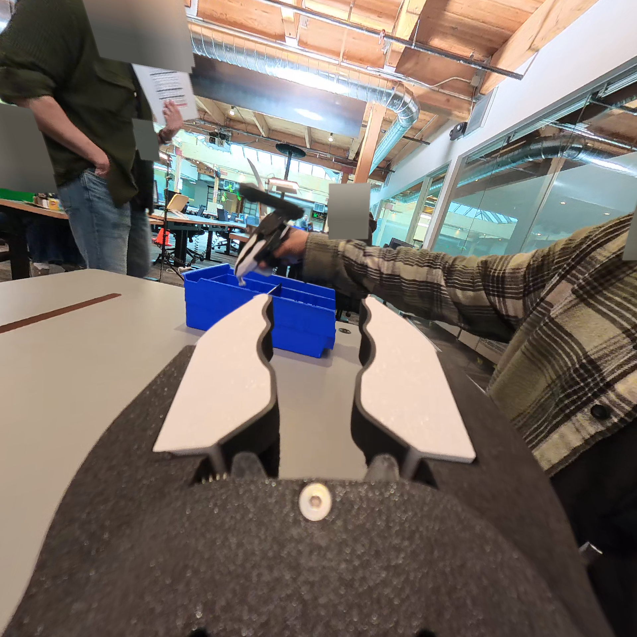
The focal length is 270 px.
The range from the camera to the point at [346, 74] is 122.1 inches.
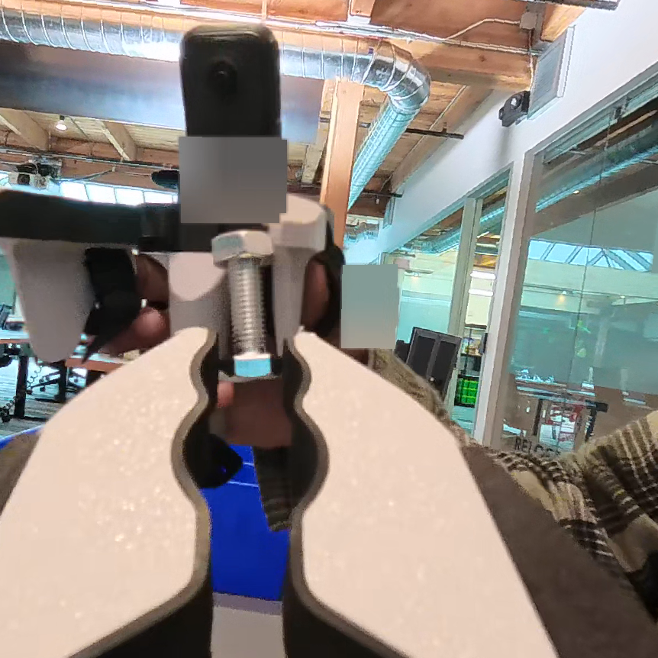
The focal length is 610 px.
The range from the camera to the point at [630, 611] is 2.8 inches.
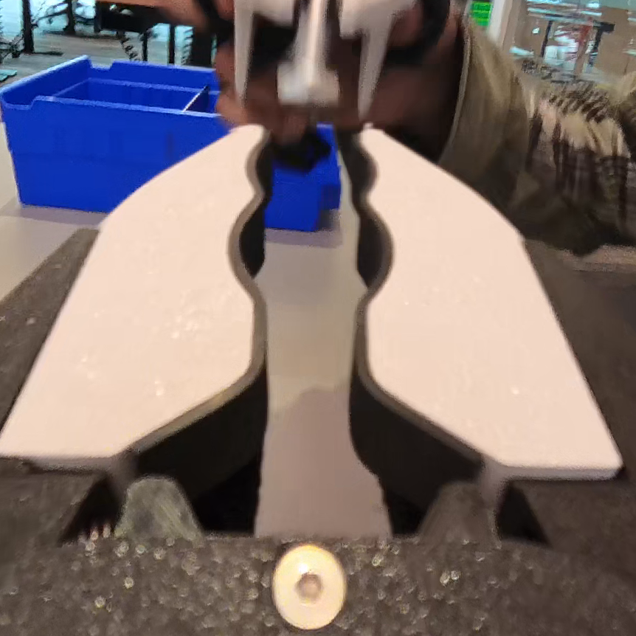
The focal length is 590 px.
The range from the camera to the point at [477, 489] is 2.7 inches.
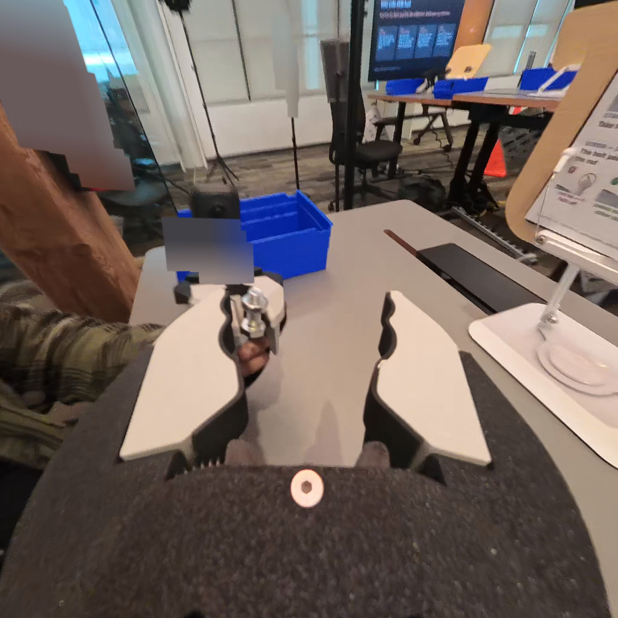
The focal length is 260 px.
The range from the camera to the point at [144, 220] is 86.0 inches.
